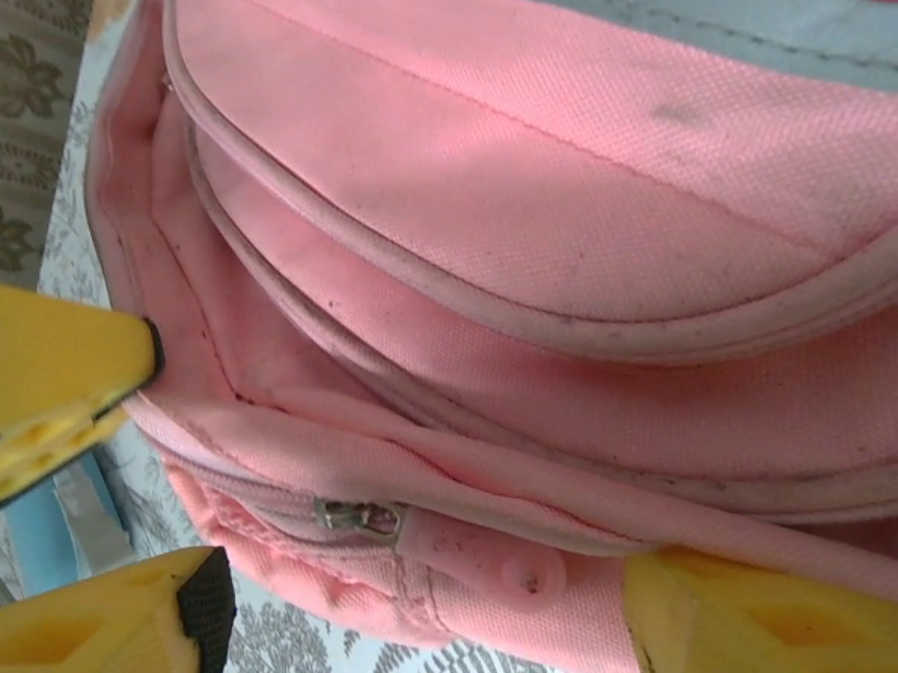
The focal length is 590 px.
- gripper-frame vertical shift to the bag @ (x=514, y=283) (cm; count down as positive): -4.1
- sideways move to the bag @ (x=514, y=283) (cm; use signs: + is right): 1.4
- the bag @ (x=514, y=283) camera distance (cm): 9.5
